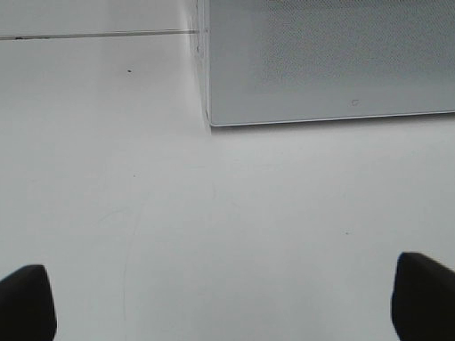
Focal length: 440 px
In this image, the depth of the microwave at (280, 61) is roughly 46.2 cm.
To aim the arm at the microwave, jog it 6.5 cm to the right and 3.8 cm up.
